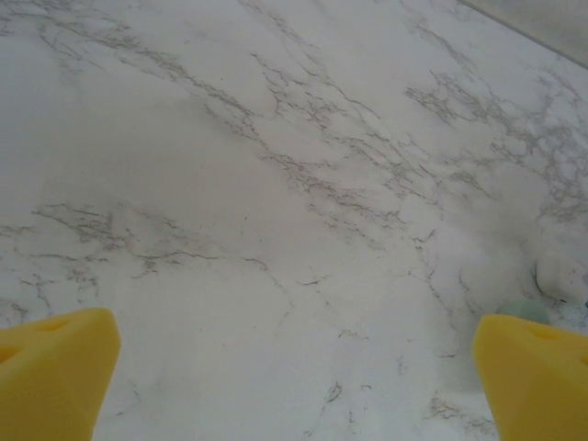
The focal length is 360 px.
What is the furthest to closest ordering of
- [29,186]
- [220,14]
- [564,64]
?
[564,64] > [220,14] > [29,186]

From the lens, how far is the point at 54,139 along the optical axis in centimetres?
20.3

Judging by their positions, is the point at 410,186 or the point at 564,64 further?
the point at 564,64

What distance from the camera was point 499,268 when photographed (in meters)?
0.332

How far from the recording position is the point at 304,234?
0.254 m

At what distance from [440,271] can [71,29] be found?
1.044ft

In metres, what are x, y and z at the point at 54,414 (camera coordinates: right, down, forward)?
(-0.050, 0.041, 0.075)

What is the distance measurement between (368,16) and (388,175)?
17.4 centimetres

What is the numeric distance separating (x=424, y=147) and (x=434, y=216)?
0.068 metres

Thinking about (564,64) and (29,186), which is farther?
(564,64)

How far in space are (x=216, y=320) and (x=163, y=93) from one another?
0.152 meters

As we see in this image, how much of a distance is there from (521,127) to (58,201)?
46.8cm

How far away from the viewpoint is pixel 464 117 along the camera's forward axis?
14.80 inches

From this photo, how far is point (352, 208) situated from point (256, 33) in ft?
0.525

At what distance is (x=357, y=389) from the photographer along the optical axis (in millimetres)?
238

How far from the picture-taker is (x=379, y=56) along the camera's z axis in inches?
13.62

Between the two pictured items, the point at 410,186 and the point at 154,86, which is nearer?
the point at 154,86

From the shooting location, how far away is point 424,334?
0.898 feet

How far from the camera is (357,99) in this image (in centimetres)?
31.6

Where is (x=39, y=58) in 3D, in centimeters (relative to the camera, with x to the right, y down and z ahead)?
(-14.9, -9.6, 21.2)

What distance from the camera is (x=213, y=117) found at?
0.250m

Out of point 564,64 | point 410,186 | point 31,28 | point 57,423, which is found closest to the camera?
point 57,423

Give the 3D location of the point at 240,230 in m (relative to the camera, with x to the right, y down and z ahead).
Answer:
(-0.033, 0.006, 0.235)
